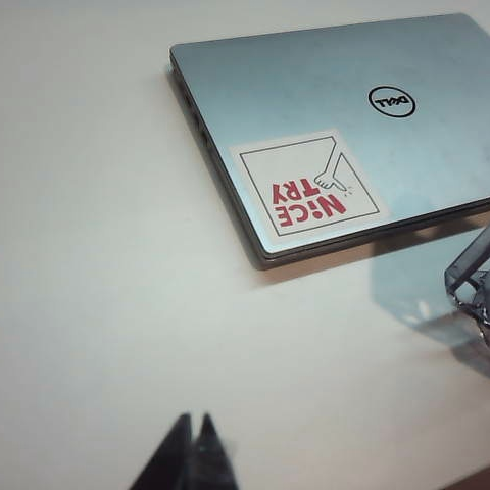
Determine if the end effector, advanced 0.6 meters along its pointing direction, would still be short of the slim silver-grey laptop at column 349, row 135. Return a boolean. False
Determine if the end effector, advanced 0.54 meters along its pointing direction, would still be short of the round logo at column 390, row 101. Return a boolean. False
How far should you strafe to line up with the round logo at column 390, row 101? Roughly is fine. Right by 5 inches
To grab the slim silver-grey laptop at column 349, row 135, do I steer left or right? Right
